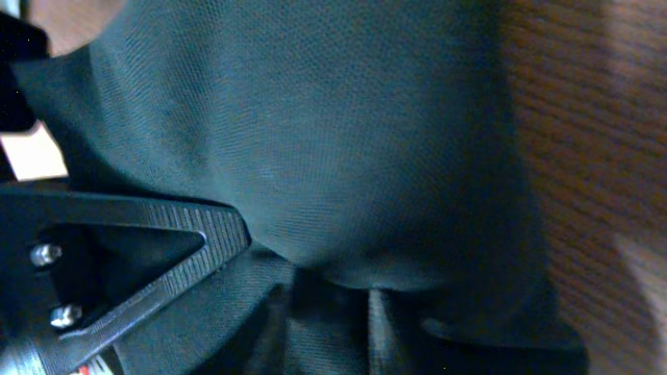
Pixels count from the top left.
left/right shift for the black fabric at (309, 113): 0.2 in to the left
TCP vertical move in camera frame for the black fabric at (309, 113): Up
fingertips to the black fabric at (309, 113) along approach axis: 0.4 in
